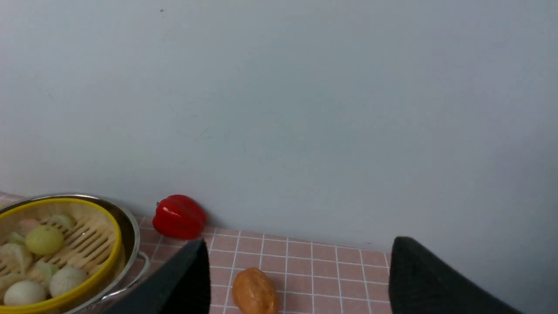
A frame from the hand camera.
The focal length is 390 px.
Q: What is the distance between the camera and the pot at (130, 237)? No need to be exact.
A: 26 inches.
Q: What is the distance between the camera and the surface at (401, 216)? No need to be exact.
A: 29 inches.
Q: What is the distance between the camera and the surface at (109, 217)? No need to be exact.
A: 26 inches.
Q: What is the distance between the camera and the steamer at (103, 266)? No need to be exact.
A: 23 inches.
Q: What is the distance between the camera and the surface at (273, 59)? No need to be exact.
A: 24 inches.
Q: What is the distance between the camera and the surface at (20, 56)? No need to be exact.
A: 25 inches.
